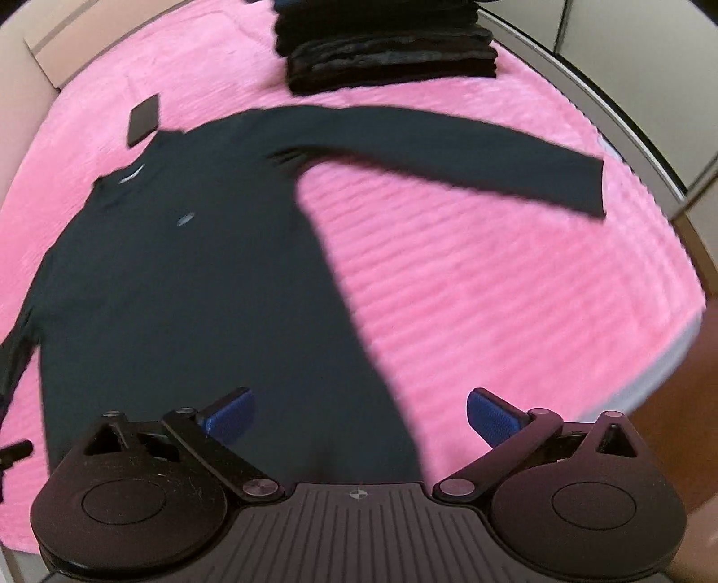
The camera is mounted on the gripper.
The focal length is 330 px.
What's the length of the vector from the bedspread at pixel 515,292 to the shirt at pixel 189,292?
(A) 14.2 inches
(B) 2.5 inches
(C) 4.4 inches
(D) 7.9 inches
Answer:
(A) 14.2 inches
If I'm looking through this camera, how far away is the dark phone-like slab at pixel 144,119?
(A) 46.9 inches
(B) 30.3 inches
(C) 19.6 inches
Answer:
(C) 19.6 inches
Compute the depth difference, the spot at pixel 299,89 minus the shirt at pixel 189,292.
(A) 3.5 inches
(B) 7.2 inches
(C) 2.4 inches
(D) 5.0 inches
Answer:
(A) 3.5 inches
camera to the bedspread at pixel 515,292 distance pls
(A) 8.9 inches
(B) 12.5 inches
(C) 4.5 inches
(D) 6.4 inches
Answer:
(B) 12.5 inches
Give the 3D distance separating the dark phone-like slab at pixel 144,119 and the spot at pixel 299,89.
(A) 14.3 inches
(B) 5.3 inches
(C) 23.5 inches
(D) 8.7 inches
Answer:
(A) 14.3 inches
